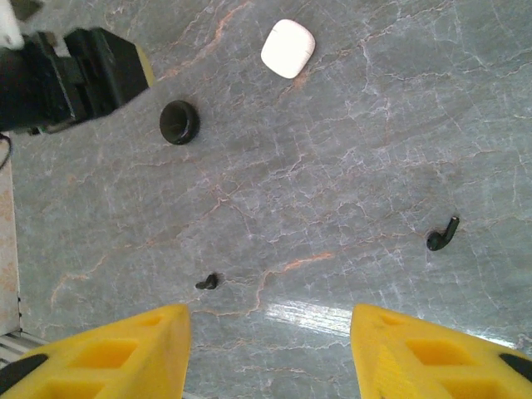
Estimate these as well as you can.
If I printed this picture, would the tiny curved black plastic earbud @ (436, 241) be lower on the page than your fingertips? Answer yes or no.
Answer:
No.
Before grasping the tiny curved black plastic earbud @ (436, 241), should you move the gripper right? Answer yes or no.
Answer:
Yes.
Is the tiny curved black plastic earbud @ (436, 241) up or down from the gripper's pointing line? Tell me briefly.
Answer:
The gripper should go down.
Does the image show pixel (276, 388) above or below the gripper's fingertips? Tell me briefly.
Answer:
In the image, pixel (276, 388) is below the gripper's fingertips.
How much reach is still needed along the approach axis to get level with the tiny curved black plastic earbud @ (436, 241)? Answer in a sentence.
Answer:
Depth-wise, along the approach, the tiny curved black plastic earbud @ (436, 241) lies in front of the fingers by 6 in.
